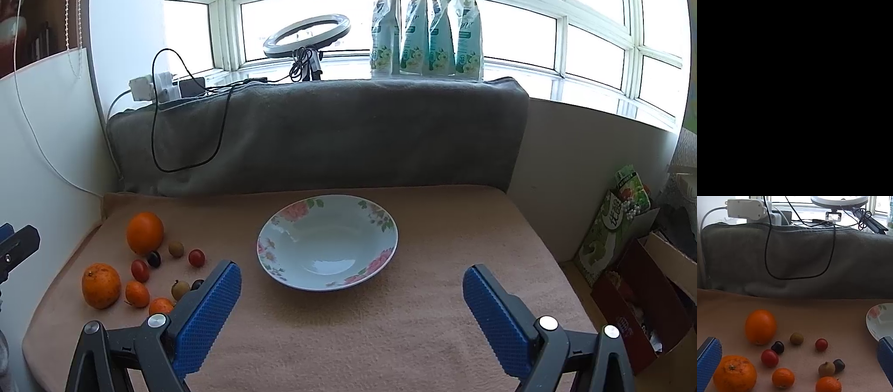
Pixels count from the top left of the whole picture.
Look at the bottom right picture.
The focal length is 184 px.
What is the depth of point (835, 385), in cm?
24.2
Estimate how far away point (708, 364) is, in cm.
8.6
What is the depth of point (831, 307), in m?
0.472
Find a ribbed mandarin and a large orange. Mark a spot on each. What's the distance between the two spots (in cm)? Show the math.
Ribbed mandarin: pixel (734, 375), depth ≈ 23.6 cm
Large orange: pixel (760, 327), depth ≈ 34.2 cm
Difference in the image plane ≈ 5.7 cm
Depth difference = 34.2 − 23.6 = 10.6 cm
Total distance = √(difference in the image plane² + depth difference²) = √(5.7² + 10.6²) = 12.0 cm
